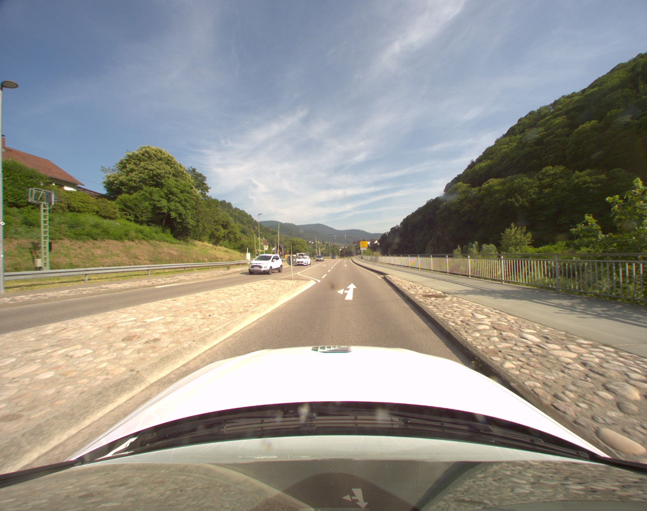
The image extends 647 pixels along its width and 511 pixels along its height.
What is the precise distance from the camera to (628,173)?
72.1m

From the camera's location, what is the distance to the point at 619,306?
5528 mm

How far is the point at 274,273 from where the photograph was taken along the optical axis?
65.9 ft

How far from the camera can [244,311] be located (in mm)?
5777

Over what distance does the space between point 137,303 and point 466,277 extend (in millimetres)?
13761

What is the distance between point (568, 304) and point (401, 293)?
460 cm

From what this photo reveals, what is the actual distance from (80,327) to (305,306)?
4622mm

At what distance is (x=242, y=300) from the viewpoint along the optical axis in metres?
7.09

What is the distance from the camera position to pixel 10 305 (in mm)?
7110

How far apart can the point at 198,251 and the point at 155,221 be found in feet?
27.3

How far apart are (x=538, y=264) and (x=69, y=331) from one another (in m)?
12.2

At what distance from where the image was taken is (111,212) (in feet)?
106

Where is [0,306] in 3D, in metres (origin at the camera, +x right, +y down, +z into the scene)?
(-9.38, 1.48, 6.94)

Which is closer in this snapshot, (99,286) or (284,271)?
(99,286)

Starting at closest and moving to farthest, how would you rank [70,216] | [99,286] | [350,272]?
1. [99,286]
2. [350,272]
3. [70,216]

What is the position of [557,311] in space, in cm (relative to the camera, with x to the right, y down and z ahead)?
(514, 127, 542)

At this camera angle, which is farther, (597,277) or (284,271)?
(284,271)

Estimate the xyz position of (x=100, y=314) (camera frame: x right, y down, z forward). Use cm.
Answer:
(-503, 131, 535)

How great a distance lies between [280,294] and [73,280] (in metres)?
12.9

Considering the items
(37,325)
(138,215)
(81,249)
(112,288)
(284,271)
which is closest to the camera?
(37,325)

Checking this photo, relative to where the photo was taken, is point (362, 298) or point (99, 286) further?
point (99, 286)

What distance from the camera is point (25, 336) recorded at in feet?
12.4

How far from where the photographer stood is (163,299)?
815 centimetres
